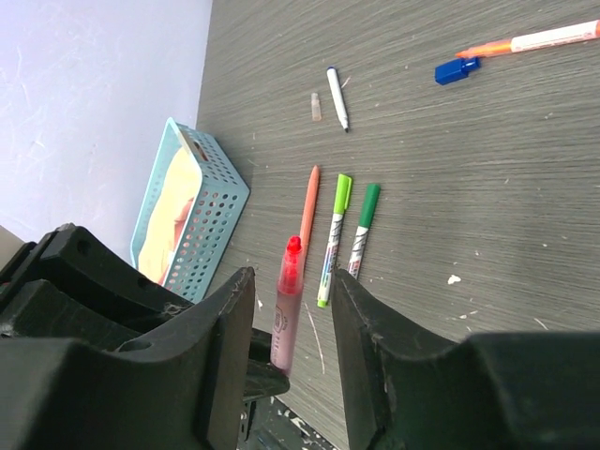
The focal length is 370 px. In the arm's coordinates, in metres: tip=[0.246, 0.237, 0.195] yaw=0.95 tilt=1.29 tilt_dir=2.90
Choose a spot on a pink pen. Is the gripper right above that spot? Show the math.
Pink pen: at (291, 283)
Spot straight below the gripper: (495, 290)
Error right in the picture ≈ 0.006 m, ignoring height (the point only appears left of the landing spot because of the viewpoint)
Error up in the picture ≈ -0.005 m
Picture right, in the arm's axes = (cos(yaw), sin(yaw)) = (cos(0.95), sin(0.95)) = (0.582, 0.813)
Picture up, in the arm's axes = (-sin(yaw), cos(yaw)) = (-0.813, 0.582)
Move = error right · picture right + error up · picture up = 0.006 · (0.582, 0.813) + (-0.005) · (-0.813, 0.582) = (0.008, 0.002) m
New position = tip + move = (0.246, 0.237) + (0.008, 0.002) = (0.254, 0.239) m
Distance to move = √(0.008² + 0.002²) = 0.008 m
Lined up (within 0.02 m)? 0.008 < 0.02, so yes
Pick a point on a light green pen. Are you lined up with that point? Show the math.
Light green pen: at (344, 182)
Spot straight below the gripper: (495, 290)
Error right in the picture ≈ -0.131 m
Error up in the picture ≈ 0.116 m
Picture right, in the arm's axes = (cos(yaw), sin(yaw)) = (cos(0.95), sin(0.95)) = (0.582, 0.813)
Picture up, in the arm's axes = (-sin(yaw), cos(yaw)) = (-0.813, 0.582)
Move = error right · picture right + error up · picture up = -0.131 · (0.582, 0.813) + 0.116 · (-0.813, 0.582) = (-0.171, -0.039) m
New position = tip + move = (0.246, 0.237) + (-0.171, -0.039) = (0.075, 0.198) m
Distance to move = √((-0.171)² + (-0.039)²) = 0.175 m
Lined up (within 0.02 m)? 0.175 ≥ 0.02, so no
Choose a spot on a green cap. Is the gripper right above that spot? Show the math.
Green cap: at (367, 211)
Spot straight below the gripper: (495, 290)
Error right in the picture ≈ -0.103 m
Error up in the picture ≈ 0.079 m
Picture right, in the arm's axes = (cos(yaw), sin(yaw)) = (cos(0.95), sin(0.95)) = (0.582, 0.813)
Picture up, in the arm's axes = (-sin(yaw), cos(yaw)) = (-0.813, 0.582)
Move = error right · picture right + error up · picture up = -0.103 · (0.582, 0.813) + 0.079 · (-0.813, 0.582) = (-0.124, -0.038) m
New position = tip + move = (0.246, 0.237) + (-0.124, -0.038) = (0.122, 0.199) m
Distance to move = √((-0.124)² + (-0.038)²) = 0.130 m
Lined up (within 0.02 m)? 0.130 ≥ 0.02, so no
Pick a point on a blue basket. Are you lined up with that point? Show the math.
Blue basket: at (219, 201)
Spot straight below the gripper: (495, 290)
Error right in the picture ≈ -0.338 m
Error up in the picture ≈ 0.141 m
Picture right, in the arm's axes = (cos(yaw), sin(yaw)) = (cos(0.95), sin(0.95)) = (0.582, 0.813)
Picture up, in the arm's axes = (-sin(yaw), cos(yaw)) = (-0.813, 0.582)
Move = error right · picture right + error up · picture up = -0.338 · (0.582, 0.813) + 0.141 · (-0.813, 0.582) = (-0.311, -0.193) m
New position = tip + move = (0.246, 0.237) + (-0.311, -0.193) = (-0.065, 0.044) m
Distance to move = √((-0.311)² + (-0.193)²) = 0.366 m
Lined up (within 0.02 m)? 0.366 ≥ 0.02, so no
